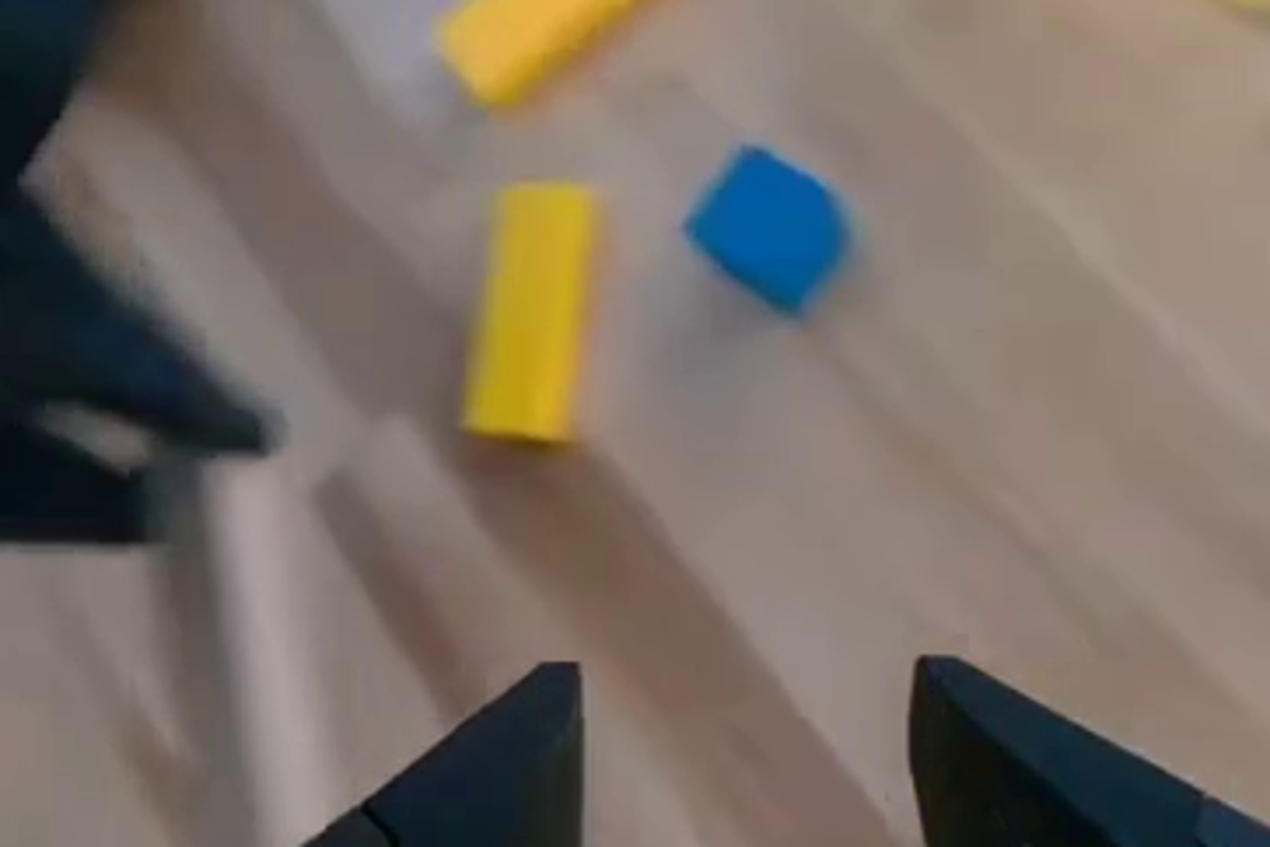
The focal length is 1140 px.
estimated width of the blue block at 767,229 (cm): 3.8
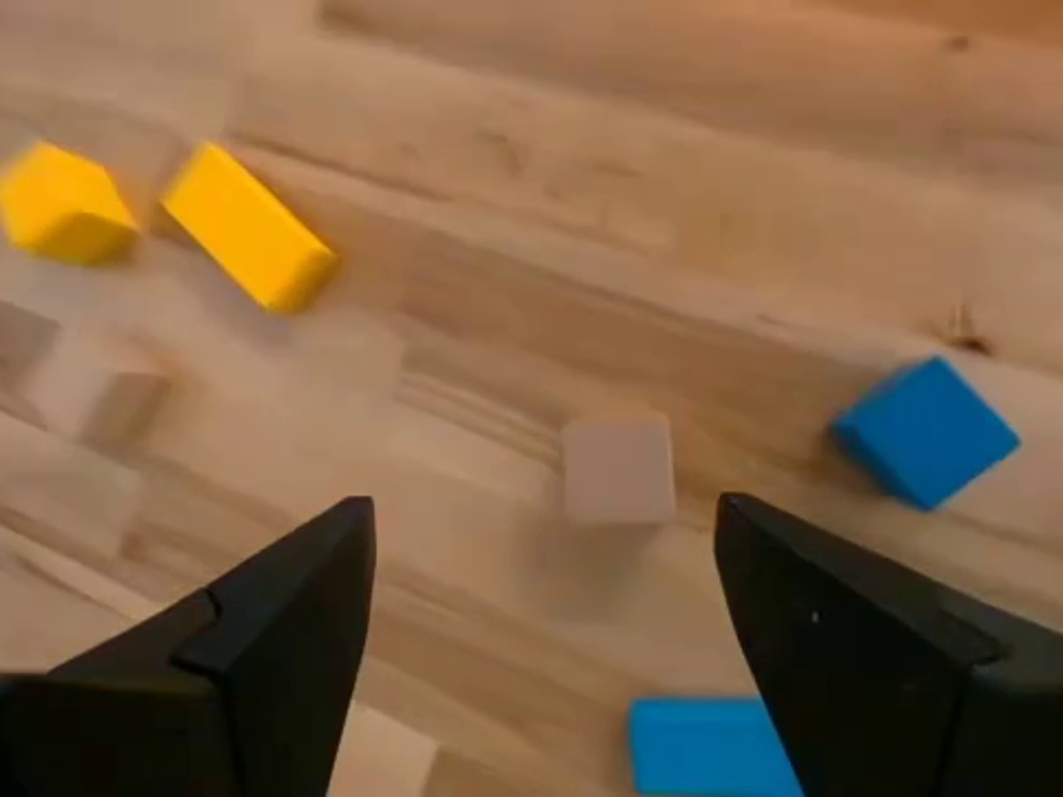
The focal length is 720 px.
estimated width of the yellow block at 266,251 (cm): 3.1
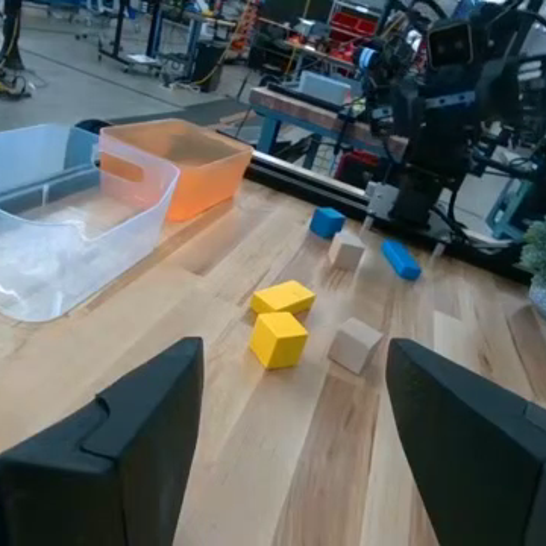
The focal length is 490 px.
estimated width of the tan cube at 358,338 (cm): 2.9
